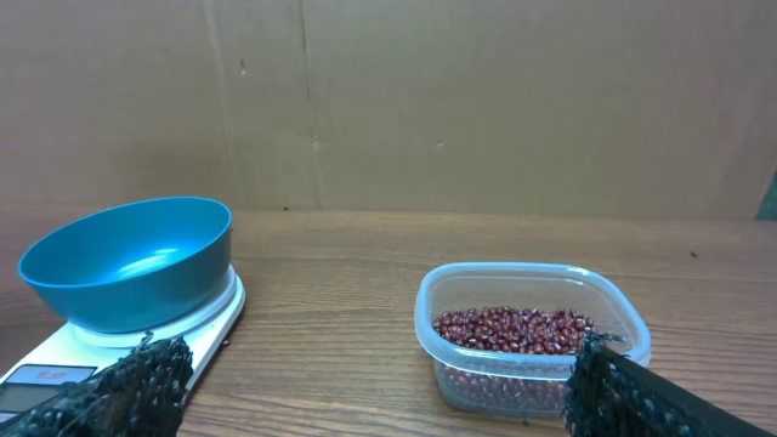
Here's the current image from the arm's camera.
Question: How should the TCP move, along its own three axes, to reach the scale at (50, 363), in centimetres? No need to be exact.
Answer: left 28, down 17, forward 17

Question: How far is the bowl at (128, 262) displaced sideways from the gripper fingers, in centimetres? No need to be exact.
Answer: left 27

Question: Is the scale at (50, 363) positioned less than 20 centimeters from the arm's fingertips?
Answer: nope

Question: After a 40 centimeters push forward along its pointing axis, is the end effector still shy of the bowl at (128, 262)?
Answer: nope

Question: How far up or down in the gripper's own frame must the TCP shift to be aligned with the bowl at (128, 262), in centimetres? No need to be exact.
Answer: down 14

